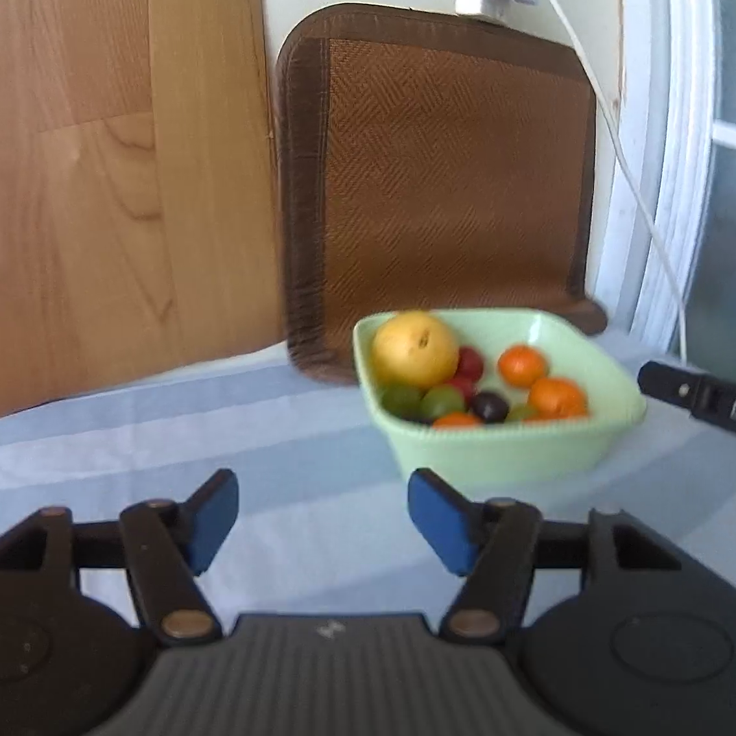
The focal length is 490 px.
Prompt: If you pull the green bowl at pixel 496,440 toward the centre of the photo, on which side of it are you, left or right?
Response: Left.

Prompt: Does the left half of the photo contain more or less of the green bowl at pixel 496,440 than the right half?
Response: Less.

